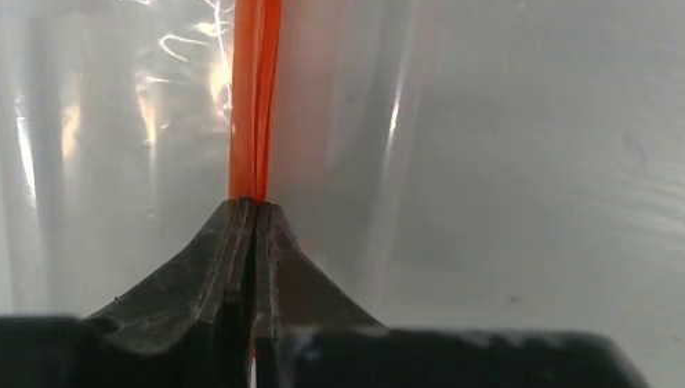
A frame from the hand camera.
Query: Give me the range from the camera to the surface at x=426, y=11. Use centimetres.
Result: 13.2 centimetres
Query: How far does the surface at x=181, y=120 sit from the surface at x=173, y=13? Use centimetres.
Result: 2.5 centimetres
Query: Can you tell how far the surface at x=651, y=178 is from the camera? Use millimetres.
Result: 148 millimetres
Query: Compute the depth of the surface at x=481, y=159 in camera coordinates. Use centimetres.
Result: 14.7 centimetres
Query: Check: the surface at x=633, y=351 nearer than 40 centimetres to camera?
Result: Yes
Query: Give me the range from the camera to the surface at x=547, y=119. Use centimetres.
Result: 14.2 centimetres
